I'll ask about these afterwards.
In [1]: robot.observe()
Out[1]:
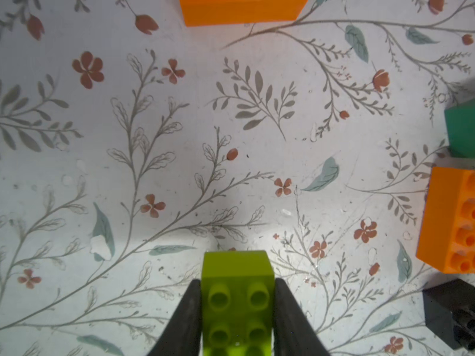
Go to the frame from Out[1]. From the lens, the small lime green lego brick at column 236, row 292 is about eight centimetres away.
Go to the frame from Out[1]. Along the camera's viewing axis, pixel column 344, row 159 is thirteen centimetres out.
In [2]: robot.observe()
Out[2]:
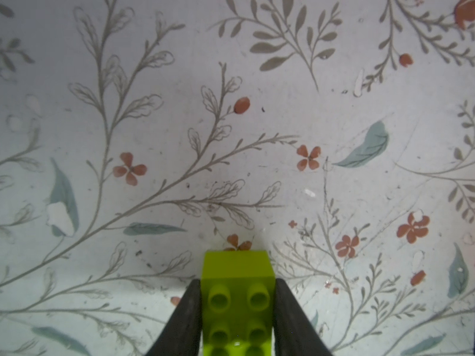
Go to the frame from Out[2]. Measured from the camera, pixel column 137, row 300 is ten centimetres away.
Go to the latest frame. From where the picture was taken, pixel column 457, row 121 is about nine centimetres away.
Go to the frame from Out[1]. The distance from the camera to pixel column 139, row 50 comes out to eleven centimetres.
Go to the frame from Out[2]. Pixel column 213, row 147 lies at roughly nine centimetres from the camera.
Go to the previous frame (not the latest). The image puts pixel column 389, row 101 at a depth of twelve centimetres.
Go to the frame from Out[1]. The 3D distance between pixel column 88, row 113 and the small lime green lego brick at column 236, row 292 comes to twelve centimetres.
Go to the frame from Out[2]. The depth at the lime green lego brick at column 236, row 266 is nine centimetres.
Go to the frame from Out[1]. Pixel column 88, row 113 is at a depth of eleven centimetres.
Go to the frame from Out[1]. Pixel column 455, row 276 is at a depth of fourteen centimetres.
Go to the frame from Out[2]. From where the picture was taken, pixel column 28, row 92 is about eight centimetres away.
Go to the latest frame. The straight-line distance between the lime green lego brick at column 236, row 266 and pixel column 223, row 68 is eight centimetres.
